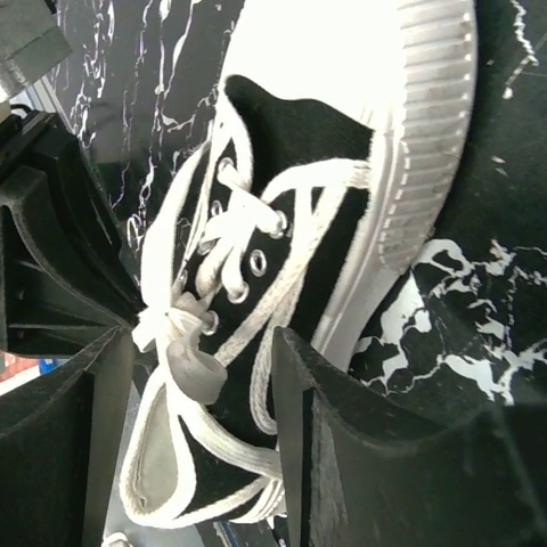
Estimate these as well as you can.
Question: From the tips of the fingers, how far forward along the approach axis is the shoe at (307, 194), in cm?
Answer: 2.6 centimetres.

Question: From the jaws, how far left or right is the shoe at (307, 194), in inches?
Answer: Right by 1.2 inches.

